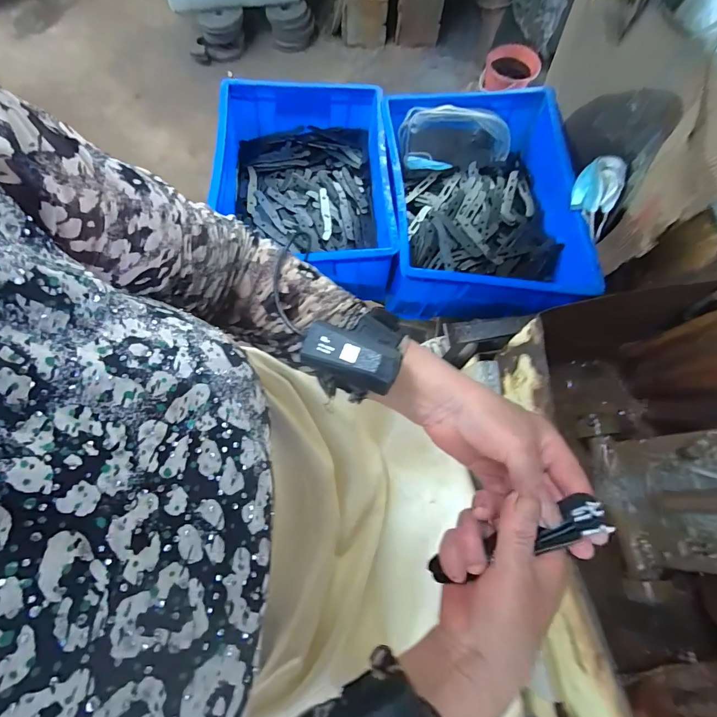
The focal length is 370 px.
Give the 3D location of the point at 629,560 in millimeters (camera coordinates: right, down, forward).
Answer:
(348, 261, 499)

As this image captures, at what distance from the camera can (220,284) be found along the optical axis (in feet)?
0.888

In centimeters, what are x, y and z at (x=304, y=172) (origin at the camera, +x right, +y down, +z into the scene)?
(-10.8, -36.4, 71.4)

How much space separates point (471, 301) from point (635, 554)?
1.323 feet

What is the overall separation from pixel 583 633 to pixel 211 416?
0.414 meters

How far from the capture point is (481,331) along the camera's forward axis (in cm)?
61.3

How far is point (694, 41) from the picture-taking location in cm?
44.4

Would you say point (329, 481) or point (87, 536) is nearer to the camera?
point (87, 536)

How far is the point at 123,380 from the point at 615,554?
63.4 centimetres

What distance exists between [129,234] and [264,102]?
69.9 centimetres

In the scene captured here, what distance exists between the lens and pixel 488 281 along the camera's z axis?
558 mm

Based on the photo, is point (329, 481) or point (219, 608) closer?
point (219, 608)

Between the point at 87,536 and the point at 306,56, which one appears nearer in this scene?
the point at 87,536

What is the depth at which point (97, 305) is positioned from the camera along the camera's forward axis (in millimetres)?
159

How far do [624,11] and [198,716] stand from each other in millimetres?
805

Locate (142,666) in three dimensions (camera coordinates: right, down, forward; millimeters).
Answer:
(-82, 116, 131)

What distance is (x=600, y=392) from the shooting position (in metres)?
0.627

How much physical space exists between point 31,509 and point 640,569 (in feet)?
2.073

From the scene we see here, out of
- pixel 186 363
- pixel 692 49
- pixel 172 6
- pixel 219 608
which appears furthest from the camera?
pixel 172 6

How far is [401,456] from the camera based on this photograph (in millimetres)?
580

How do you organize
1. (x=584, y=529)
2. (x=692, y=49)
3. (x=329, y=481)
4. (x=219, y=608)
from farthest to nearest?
(x=692, y=49), (x=329, y=481), (x=584, y=529), (x=219, y=608)

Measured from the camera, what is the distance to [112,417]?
151 millimetres

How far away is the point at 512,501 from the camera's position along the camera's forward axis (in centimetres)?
25.3
